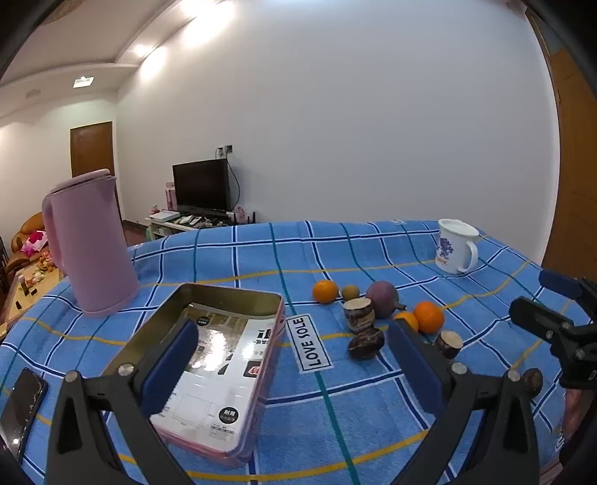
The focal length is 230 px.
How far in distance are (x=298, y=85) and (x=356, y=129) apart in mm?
533

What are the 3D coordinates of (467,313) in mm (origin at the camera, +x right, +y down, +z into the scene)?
(278, 93, 276)

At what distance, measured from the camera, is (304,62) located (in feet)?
3.831

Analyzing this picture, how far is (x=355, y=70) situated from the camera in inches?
41.48

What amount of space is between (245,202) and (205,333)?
1.692 meters

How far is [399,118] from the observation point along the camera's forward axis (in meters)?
1.065

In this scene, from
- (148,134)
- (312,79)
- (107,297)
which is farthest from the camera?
(148,134)

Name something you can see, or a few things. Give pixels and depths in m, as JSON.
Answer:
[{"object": "open rectangular pink metal tin", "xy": [239, 321], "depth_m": 0.294}, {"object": "printed paper card", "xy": [224, 358], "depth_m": 0.235}]

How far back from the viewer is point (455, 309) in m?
0.291

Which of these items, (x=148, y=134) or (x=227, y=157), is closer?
(x=227, y=157)

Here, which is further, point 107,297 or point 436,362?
point 107,297

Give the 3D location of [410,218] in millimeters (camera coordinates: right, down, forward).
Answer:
(735, -226, 1267)

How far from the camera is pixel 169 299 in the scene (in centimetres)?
26.2

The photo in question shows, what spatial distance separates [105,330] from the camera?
0.245m

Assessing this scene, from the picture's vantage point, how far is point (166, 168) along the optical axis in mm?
2254

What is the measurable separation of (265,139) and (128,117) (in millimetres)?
2880

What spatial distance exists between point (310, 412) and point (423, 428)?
111 millimetres

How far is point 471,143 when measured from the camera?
2.914ft
